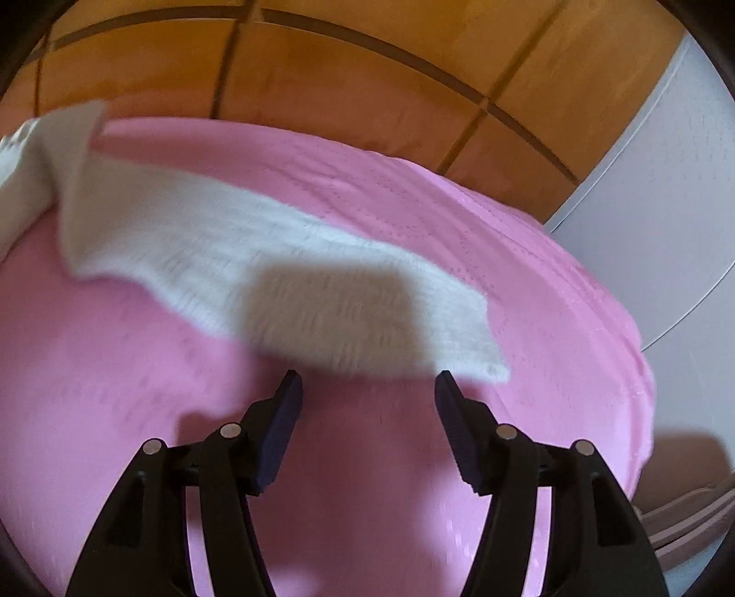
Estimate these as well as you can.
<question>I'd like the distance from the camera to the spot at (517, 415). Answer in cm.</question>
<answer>16.8</answer>
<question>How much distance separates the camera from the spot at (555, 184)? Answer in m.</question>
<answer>0.512</answer>
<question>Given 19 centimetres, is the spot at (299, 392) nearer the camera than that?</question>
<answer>yes</answer>
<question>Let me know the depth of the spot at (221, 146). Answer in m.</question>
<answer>0.234</answer>
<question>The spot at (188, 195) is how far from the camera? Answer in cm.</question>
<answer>17.2</answer>
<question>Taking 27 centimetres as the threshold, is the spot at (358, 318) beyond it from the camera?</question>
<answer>no</answer>
